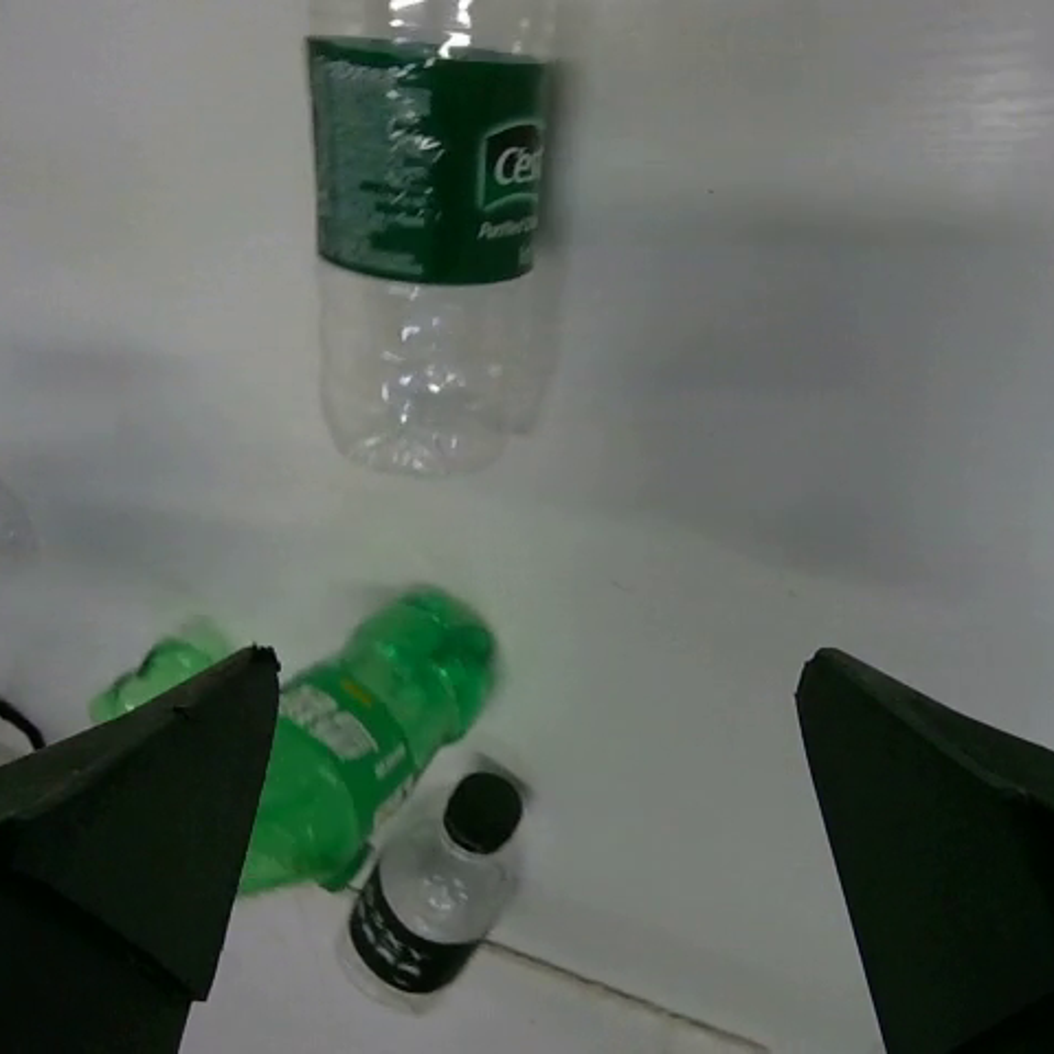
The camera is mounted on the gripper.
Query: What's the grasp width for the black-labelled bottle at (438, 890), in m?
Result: 0.06 meters
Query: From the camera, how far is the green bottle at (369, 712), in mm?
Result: 297 millimeters
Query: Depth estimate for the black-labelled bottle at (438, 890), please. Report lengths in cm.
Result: 37 centimeters
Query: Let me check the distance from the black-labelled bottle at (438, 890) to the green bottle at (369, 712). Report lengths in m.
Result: 0.12 meters
